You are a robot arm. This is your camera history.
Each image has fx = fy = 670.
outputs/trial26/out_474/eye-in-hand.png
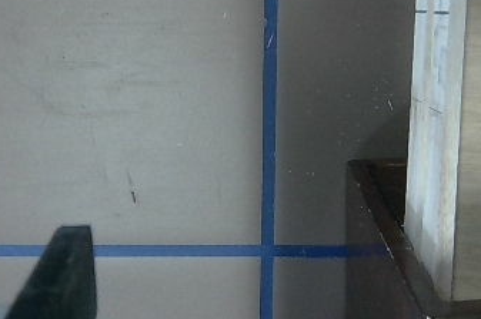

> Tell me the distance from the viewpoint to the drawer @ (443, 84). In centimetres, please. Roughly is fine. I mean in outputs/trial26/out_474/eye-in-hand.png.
33 cm.
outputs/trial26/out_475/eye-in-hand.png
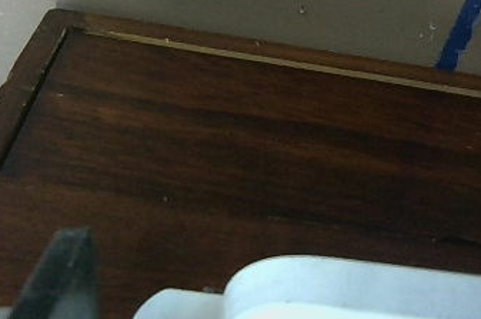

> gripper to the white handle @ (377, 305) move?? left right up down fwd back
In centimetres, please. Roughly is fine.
Right by 2 cm, down by 2 cm and forward by 0 cm.
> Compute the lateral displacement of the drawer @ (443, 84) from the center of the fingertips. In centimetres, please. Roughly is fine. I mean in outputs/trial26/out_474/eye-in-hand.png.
Right by 8 cm.
